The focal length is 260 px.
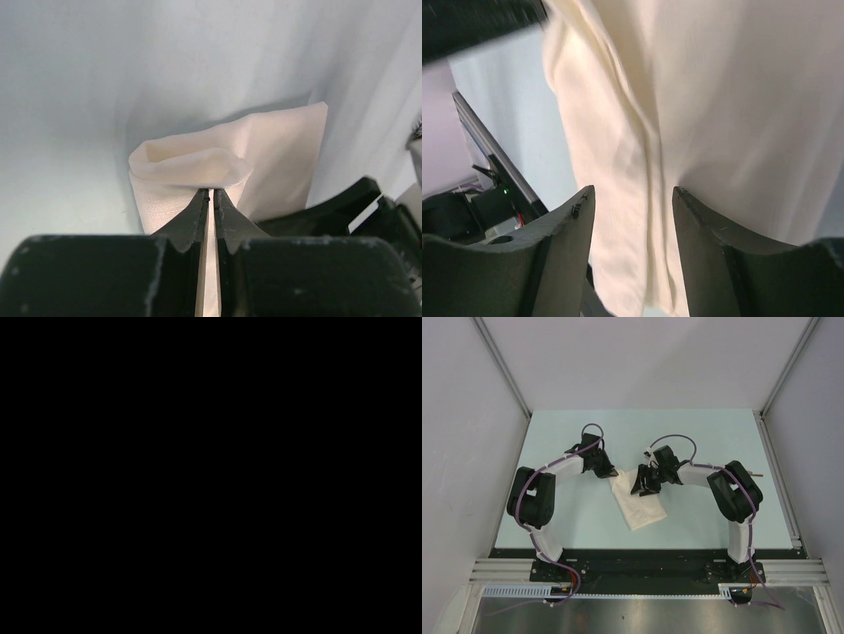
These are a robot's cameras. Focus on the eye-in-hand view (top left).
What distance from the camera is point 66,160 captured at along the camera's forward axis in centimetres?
14.0

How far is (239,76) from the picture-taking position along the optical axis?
0.571 ft

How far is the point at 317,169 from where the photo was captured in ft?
0.96

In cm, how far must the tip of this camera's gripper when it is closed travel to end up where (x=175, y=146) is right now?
4.1

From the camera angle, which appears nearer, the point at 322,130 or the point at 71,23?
the point at 71,23

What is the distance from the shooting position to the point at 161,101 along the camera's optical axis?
153 mm

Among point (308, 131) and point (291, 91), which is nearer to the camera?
point (291, 91)

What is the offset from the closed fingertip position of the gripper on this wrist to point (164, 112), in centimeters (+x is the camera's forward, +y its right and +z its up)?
(0.8, -2.8, 4.7)

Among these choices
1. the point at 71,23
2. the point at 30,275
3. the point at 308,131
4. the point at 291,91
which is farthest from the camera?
the point at 308,131

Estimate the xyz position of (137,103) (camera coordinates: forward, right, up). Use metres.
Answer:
(0.146, -0.043, 0.032)

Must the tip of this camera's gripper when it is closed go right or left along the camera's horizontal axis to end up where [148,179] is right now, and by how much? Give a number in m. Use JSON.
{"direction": "left", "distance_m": 0.039}

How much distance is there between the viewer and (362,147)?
1.079 ft

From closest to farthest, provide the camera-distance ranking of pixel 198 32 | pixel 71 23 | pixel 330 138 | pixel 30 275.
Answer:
1. pixel 30 275
2. pixel 71 23
3. pixel 198 32
4. pixel 330 138

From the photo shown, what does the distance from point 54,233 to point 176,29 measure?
14.0cm

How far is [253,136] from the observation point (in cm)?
20.6

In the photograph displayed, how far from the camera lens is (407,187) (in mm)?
535

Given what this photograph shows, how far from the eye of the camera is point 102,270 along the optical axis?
32mm

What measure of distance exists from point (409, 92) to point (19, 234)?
424 millimetres

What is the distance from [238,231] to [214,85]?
0.364 feet

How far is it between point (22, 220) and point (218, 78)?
14.2 cm

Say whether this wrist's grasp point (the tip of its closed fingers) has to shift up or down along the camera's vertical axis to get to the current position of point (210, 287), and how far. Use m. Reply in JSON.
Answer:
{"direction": "down", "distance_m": 0.104}

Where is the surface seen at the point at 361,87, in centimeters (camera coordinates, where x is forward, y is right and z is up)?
(26.1, 15.2, 7.5)

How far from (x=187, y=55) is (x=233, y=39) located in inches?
1.30

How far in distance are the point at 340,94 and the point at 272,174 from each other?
0.10m

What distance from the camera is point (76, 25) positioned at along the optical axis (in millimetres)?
114

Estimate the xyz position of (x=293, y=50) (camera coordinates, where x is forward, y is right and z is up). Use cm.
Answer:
(18.9, 5.9, 8.1)
